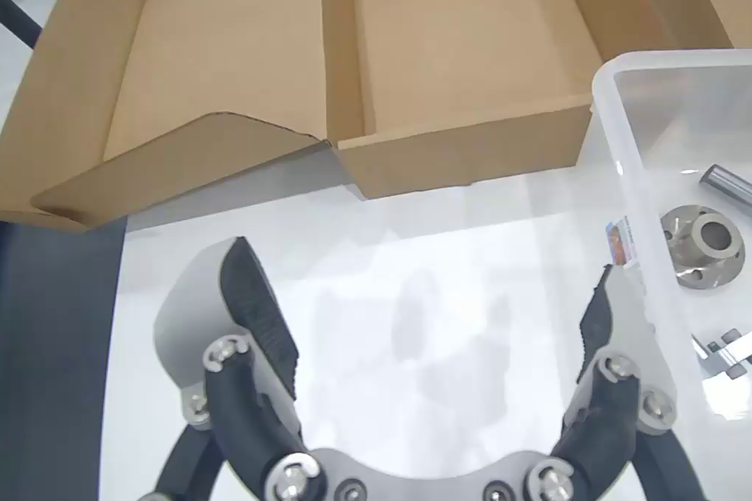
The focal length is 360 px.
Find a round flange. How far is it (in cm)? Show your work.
Pixel: (705, 244)
Edge pixels: (693, 205), (718, 287)
Size in the image = sqrt((718 - 693)**2 + (287 - 205)**2) = 86 px
Physical size ~ 5.4 cm
Distance from the camera = focal length * physical size / size in the image = 360 * 5.4 / 86 = 22.6 cm
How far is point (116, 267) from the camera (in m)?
0.271
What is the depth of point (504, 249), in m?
0.236
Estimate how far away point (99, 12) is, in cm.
29.1
